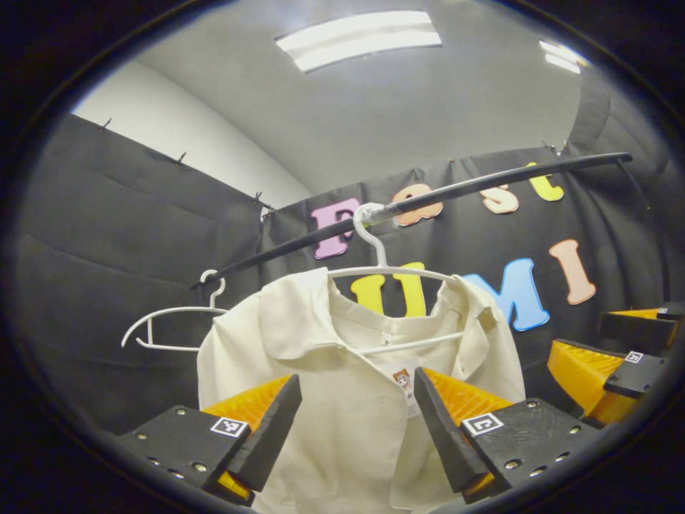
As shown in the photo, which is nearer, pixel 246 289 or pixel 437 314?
pixel 437 314

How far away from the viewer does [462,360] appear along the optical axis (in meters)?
0.212

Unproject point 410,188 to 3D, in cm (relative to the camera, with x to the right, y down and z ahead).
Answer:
(34.3, -39.9, 107.5)

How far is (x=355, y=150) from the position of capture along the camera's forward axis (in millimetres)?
2492

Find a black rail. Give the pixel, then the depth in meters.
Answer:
(469, 187), 0.240 meters

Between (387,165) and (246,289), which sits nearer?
(246,289)

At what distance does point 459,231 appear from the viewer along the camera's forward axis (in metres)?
0.851

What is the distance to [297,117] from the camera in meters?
2.019

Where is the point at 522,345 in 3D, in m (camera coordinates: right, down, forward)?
(0.595, 0.335, 0.526)

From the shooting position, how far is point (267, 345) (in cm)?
18.2

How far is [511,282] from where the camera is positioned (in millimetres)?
650

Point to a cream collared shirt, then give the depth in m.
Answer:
[355, 399], 0.157 m

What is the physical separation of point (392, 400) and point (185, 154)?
5.008 ft

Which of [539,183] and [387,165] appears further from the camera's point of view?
[387,165]

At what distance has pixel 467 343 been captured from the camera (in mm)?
216

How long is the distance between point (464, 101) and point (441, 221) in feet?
6.794

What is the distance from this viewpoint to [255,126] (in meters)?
2.070

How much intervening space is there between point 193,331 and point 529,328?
1.238 m

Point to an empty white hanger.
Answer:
(173, 324)

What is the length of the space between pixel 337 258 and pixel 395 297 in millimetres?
363
